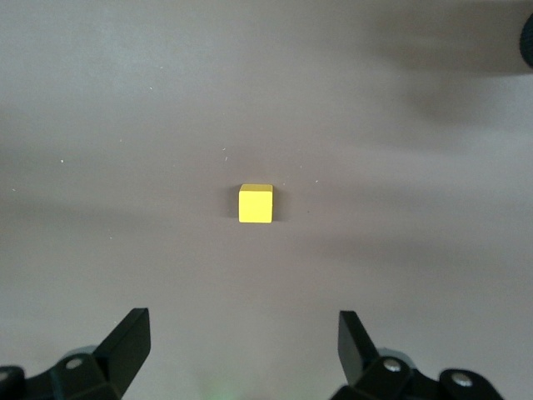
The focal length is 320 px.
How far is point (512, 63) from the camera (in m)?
0.464
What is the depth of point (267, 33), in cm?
46.1
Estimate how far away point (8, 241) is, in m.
0.560
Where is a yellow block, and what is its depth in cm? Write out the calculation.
Pixel: (254, 196)
Opposite edges: (256, 184), (256, 222)
Apparent span = 222 - 184 = 38 px
Real span ≈ 5.8 cm
Distance from the camera = focal length * real span / apparent span = 320 * 5.8 / 38 = 48.8 cm
